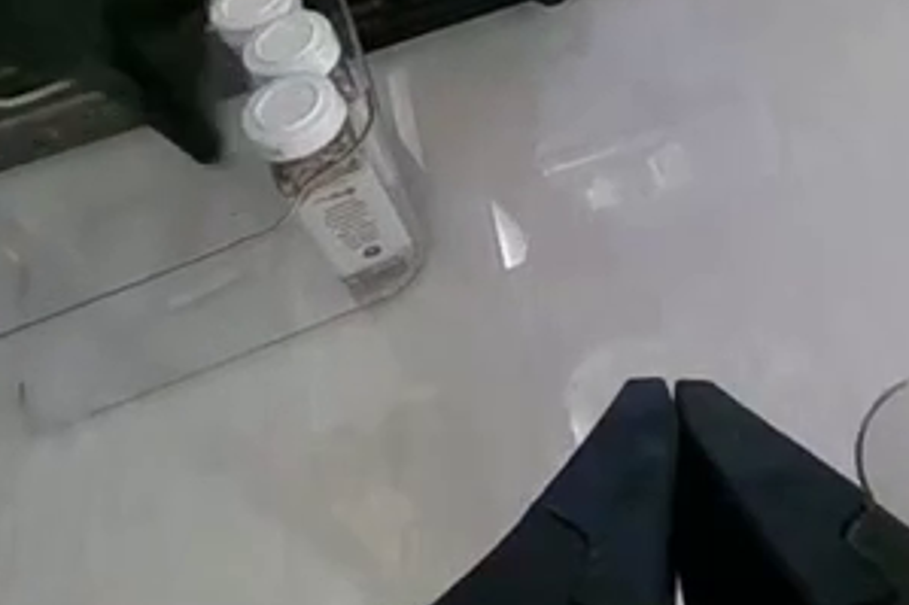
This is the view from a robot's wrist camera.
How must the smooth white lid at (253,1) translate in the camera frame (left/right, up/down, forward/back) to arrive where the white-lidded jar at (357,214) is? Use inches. 2.3 in right; 4.3 in down; 0.9 in back.
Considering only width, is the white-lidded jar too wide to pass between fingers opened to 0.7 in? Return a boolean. True
